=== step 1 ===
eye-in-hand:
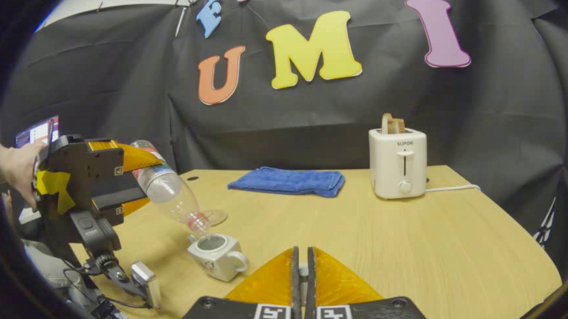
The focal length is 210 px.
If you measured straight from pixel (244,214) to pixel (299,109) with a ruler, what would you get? Approximately 46.7 cm.
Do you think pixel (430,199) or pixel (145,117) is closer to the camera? Pixel (430,199).
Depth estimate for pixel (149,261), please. Approximately 28.0 cm.
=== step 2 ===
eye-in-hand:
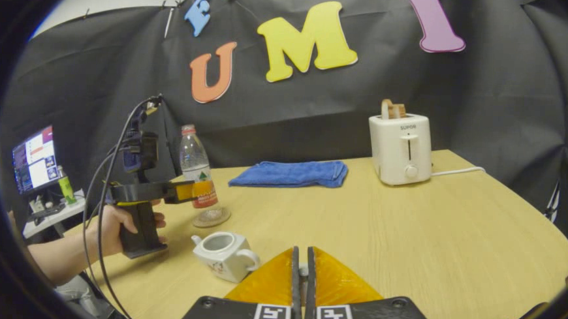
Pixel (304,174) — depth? Approximately 58.3 cm.
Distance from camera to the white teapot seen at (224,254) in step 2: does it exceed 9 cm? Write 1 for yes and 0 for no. 1
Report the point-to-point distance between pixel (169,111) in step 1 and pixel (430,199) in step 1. Approximately 137.8 cm.
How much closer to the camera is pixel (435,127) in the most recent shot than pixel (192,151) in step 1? 59.8 cm.
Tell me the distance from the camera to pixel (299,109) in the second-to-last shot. Approximately 73.9 cm.
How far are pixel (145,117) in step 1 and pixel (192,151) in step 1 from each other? Approximately 40.0 cm.
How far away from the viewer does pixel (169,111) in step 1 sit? Approximately 114.2 cm.
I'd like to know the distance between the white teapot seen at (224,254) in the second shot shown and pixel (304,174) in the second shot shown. Approximately 40.0 cm.
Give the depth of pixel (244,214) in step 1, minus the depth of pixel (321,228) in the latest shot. 14.6 cm.
